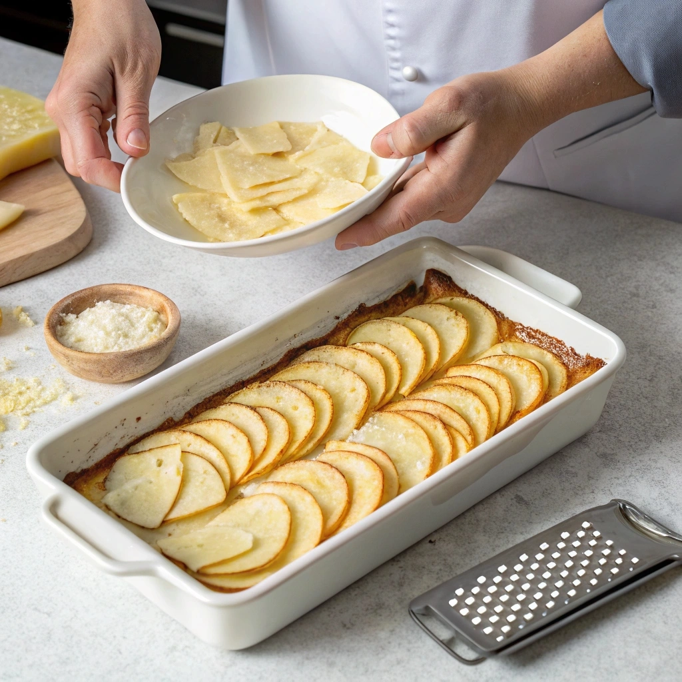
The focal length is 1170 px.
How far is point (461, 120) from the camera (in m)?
0.752
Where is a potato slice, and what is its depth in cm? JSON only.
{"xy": [294, 543], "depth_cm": 64.6}
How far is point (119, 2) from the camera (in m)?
0.868
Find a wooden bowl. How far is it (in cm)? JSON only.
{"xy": [120, 358], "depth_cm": 76.5}
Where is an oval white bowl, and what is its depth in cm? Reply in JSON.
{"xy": [256, 111], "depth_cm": 87.7}
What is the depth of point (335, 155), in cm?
82.4
